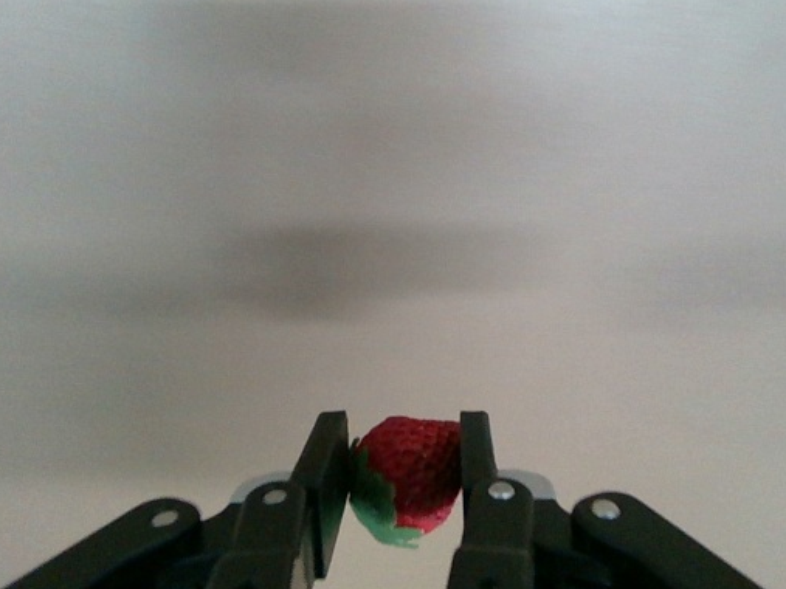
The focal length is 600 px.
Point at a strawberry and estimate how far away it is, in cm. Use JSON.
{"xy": [405, 484], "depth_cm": 14.3}
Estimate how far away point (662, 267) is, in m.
0.281
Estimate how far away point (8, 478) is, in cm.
34.0
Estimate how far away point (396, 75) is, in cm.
25.5
